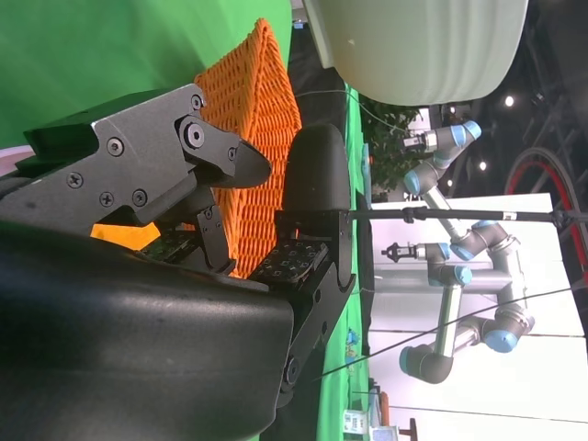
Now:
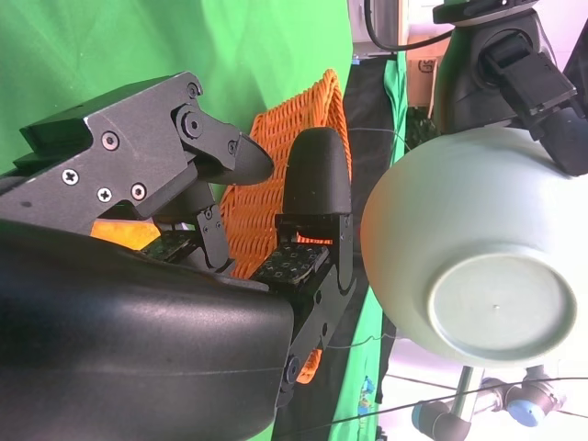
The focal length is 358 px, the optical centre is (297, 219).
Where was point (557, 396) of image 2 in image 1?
[526, 321]
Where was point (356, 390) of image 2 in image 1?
[342, 342]
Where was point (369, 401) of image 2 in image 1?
[355, 351]
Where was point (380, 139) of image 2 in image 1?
[332, 100]
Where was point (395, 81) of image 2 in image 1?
hidden
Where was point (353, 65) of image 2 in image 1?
[295, 29]
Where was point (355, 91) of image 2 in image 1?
[301, 55]
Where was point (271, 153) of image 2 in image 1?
[214, 109]
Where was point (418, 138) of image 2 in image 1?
[374, 100]
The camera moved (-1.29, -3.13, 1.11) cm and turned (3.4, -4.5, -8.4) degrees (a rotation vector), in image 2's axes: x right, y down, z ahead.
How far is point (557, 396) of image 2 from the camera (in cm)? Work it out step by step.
Match in image 1: (526, 321)
Lens distortion: small
Without the rotation = (526, 321) rotated by (-3.4, 4.5, 8.4) degrees = (553, 388)
Shift in y = 388 − 396 = -8 px, too small to triangulate
Estimated depth ≈ 141.9 cm
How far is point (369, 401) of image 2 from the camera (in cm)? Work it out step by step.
Match in image 1: (355, 351)
Lens distortion: small
Without the rotation = (355, 351) rotated by (-3.4, 4.5, 8.4) degrees = (364, 387)
Shift in y = 387 − 401 = -14 px
Pixels from centre = 387 − 219 = 168 px
Depth = (focal length × move down − pixels from centre × move ahead) / shift = (358 × (-3.13) − 168 × 1.11) / (-14) = (-1120.54 − 186.48) / (-14) = -1307.02 / (-14) = 93.4 cm
